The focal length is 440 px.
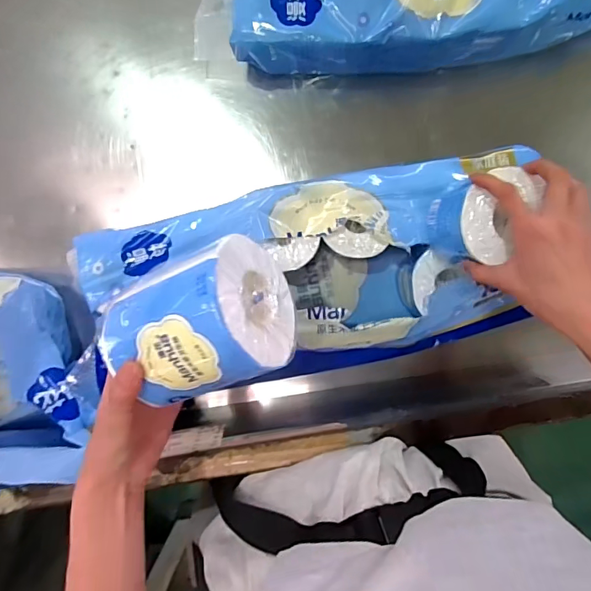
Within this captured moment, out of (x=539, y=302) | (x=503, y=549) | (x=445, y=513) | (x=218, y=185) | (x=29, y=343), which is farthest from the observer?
(x=218, y=185)

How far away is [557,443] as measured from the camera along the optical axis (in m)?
1.286

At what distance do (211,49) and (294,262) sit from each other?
0.349 m

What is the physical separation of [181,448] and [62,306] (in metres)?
0.262

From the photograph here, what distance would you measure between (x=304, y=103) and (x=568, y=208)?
1.345ft

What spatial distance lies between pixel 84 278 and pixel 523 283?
1.604 ft

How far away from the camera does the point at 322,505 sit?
43.9 centimetres

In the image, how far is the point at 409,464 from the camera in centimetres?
45.3

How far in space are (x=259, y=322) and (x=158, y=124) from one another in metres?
0.446

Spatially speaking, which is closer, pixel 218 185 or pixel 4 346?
pixel 4 346

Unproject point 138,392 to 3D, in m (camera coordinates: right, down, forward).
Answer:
(-0.110, 0.064, 0.328)

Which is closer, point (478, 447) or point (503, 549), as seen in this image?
point (503, 549)

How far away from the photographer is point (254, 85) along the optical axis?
0.625 metres

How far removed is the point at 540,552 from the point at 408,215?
0.356m

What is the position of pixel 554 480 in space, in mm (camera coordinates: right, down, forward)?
(742, 512, 1299)

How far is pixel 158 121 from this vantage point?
24.73 inches

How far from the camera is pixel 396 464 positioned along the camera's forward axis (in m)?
0.450

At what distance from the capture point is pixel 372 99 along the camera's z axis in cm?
62.8

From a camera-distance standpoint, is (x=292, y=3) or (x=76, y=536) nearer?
(x=76, y=536)

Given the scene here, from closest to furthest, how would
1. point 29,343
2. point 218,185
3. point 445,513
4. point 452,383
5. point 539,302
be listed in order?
1. point 445,513
2. point 539,302
3. point 29,343
4. point 218,185
5. point 452,383

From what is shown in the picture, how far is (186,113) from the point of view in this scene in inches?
24.73

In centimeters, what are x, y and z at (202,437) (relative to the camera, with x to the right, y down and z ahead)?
(-10.7, 16.0, 55.3)

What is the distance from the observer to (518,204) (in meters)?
0.368
